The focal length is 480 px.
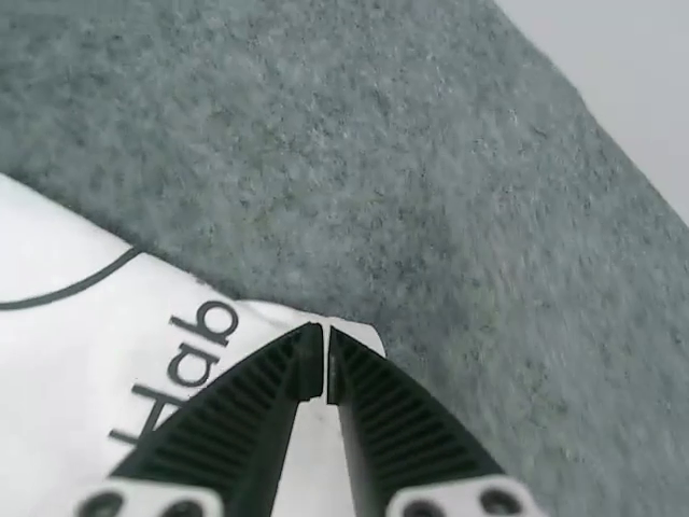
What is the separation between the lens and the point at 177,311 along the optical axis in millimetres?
164

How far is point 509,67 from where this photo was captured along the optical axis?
0.248 meters

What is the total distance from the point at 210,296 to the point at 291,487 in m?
0.073

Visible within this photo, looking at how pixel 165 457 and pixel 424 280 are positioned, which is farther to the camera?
pixel 424 280

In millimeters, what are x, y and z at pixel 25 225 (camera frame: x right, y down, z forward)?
(-100, -10, 148)

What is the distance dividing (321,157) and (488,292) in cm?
9.8

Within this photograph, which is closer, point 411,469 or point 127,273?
point 411,469

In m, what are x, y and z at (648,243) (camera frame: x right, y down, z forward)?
(0.169, -0.009, 0.280)

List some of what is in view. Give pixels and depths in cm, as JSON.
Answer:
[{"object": "lettering", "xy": [184, 371], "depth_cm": 16.3}]

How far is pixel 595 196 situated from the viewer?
0.870 feet

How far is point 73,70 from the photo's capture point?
159 millimetres

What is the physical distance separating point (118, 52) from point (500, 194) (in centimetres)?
17.0

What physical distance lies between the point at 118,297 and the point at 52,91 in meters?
0.070

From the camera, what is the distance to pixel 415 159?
0.707 feet

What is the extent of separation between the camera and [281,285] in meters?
0.181

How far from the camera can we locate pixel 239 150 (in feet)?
0.592

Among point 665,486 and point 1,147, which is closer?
point 1,147

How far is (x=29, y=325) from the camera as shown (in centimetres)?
14.5
